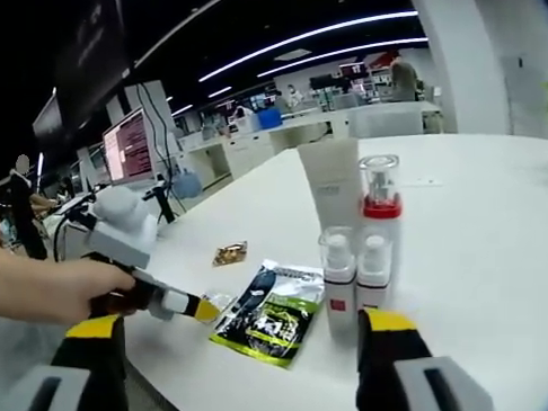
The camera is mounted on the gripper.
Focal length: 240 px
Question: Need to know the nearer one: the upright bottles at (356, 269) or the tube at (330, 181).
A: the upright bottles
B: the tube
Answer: A

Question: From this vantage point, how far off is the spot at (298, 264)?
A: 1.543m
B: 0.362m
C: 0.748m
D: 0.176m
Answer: B

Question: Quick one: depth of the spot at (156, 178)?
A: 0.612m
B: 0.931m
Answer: A

